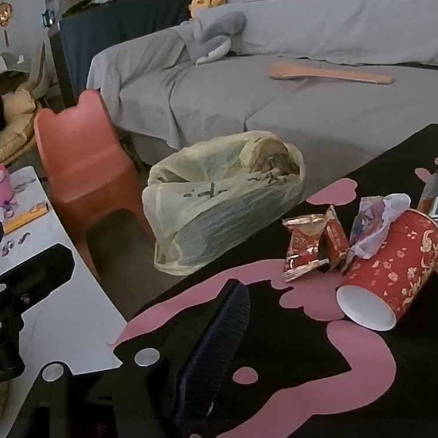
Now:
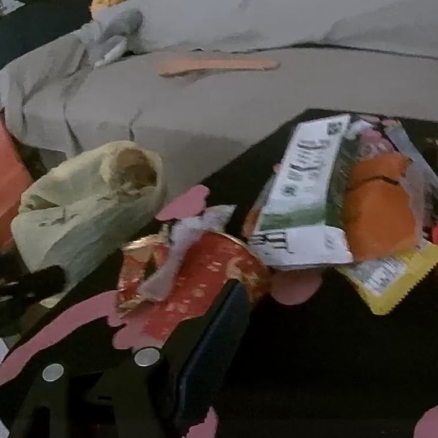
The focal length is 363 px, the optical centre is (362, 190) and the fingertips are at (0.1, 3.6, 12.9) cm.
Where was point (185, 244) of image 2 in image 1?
[390, 216]
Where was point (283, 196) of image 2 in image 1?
out of view
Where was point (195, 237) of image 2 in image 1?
[397, 211]
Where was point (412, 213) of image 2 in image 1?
out of view
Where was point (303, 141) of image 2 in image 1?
out of view
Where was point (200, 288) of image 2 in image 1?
[401, 250]
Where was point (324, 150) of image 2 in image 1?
out of view
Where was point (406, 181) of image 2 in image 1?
out of view
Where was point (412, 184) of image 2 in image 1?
out of view
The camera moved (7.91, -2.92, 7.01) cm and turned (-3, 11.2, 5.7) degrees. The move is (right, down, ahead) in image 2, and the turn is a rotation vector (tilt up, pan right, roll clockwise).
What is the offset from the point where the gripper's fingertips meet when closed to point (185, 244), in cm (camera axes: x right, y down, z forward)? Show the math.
In image 1: (390, 216)
Lens distortion: too large to triangulate
Depth ≈ 19.4 cm
Right of the camera ≈ -10.5 cm
Down from the camera ≈ 3.2 cm
Offset = (right, down, depth) - fingertips = (-10.5, 3.2, 19.4) - (0.1, 3.6, 12.9) = (-10.6, -0.4, 6.5) cm
Between the fingers? no
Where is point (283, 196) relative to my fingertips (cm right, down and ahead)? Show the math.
In image 1: out of view, so can't triangulate
Depth ≈ 27.9 cm
Right of the camera = (x - centre x) * depth / focal length = (283 - 362) * 27.9 / 363 = -6.1 cm
Down from the camera = (y - centre y) * depth / focal length = (196 - 190) * 27.9 / 363 = 0.5 cm
Offset = (right, down, depth) - fingertips = (-6.1, 0.5, 27.9) - (0.1, 3.6, 12.9) = (-6.2, -3.1, 15.0) cm
Between the fingers? no
